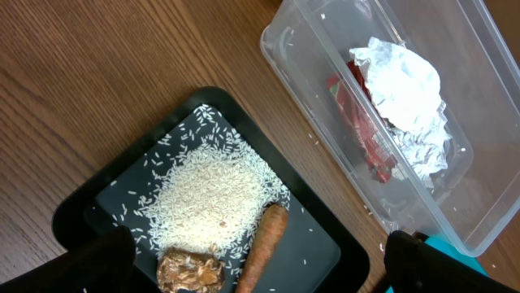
distance left right from fingers to the rice? I need it in centimeters. No need to be exact. Return JSON. Use signs: + is right.
=> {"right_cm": -5}
distance left right from fingers to the brown chunk? I need it in centimeters. No need to be exact. Return JSON. Count right as positive.
=> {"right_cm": -7}
distance left right from fingers to the red wrapper? I need it in centimeters. No need to be exact. Return JSON. Positive means right.
=> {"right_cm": 11}
